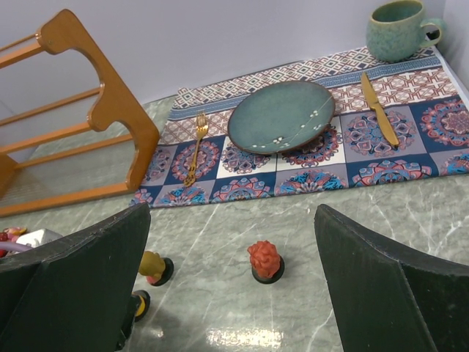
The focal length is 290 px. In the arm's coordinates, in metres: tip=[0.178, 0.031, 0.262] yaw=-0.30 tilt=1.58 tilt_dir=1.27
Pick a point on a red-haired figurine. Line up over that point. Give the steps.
Red-haired figurine: pixel (267, 263)
Where the gripper would land: (315, 327)
Error right in the picture ≈ -0.040 m
Error up in the picture ≈ 0.064 m
Picture right, in the arm's axes = (cos(yaw), sin(yaw)) = (cos(-0.30), sin(-0.30)) = (0.955, -0.296)
Picture up, in the arm's axes = (-sin(yaw), cos(yaw)) = (0.296, 0.955)
Move = error right × picture right + error up × picture up = -0.040 × (0.955, -0.296) + 0.064 × (0.296, 0.955) = (-0.019, 0.073) m
Goal = tip + move = (0.178, 0.031) + (-0.019, 0.073) = (0.159, 0.104) m
Length of the move = √((-0.019)² + 0.073²) = 0.075 m
Lined up before moving (within 0.02 m)? 0.075 ≥ 0.02, so no
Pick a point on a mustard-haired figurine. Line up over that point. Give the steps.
Mustard-haired figurine: pixel (157, 268)
Where the gripper would land: (315, 327)
Error right in the picture ≈ -0.214 m
Error up in the picture ≈ 0.087 m
Picture right, in the arm's axes = (cos(yaw), sin(yaw)) = (cos(-0.30), sin(-0.30)) = (0.955, -0.296)
Picture up, in the arm's axes = (-sin(yaw), cos(yaw)) = (0.296, 0.955)
Move = error right × picture right + error up × picture up = -0.214 × (0.955, -0.296) + 0.087 × (0.296, 0.955) = (-0.179, 0.146) m
Goal = tip + move = (0.178, 0.031) + (-0.179, 0.146) = (-0.001, 0.177) m
Length of the move = √((-0.179)² + 0.146²) = 0.231 m
Lined up before moving (within 0.02 m)? 0.231 ≥ 0.02, so no
